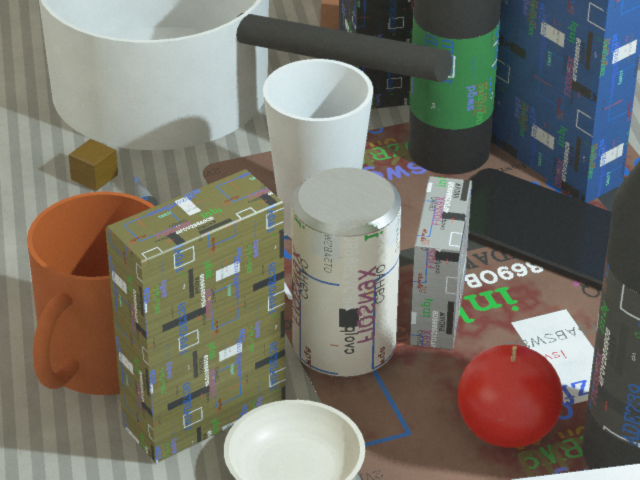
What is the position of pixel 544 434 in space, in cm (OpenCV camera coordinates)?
(13.4, 11.6, 111.2)

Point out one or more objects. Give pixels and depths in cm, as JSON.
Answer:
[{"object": "cup", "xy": [315, 137], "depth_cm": 121.3}, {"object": "phone", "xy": [539, 226], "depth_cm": 128.5}]

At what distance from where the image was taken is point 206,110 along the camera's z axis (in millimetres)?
1357

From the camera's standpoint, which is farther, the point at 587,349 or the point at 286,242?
the point at 286,242

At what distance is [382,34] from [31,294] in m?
0.328

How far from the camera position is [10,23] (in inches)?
59.11

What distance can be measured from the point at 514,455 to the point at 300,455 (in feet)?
0.423

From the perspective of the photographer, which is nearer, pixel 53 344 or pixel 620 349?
pixel 620 349

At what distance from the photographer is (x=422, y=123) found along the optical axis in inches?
52.27

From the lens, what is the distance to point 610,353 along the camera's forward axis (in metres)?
1.052

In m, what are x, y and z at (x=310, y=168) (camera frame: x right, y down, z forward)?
(-0.006, -0.047, 1.232)

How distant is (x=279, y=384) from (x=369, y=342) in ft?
0.203

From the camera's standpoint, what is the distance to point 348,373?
1170mm

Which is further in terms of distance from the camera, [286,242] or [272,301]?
[286,242]

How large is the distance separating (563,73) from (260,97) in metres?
0.246

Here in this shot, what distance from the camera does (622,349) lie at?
40.97 inches

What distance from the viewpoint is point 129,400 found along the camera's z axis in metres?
1.116

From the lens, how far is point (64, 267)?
1194mm
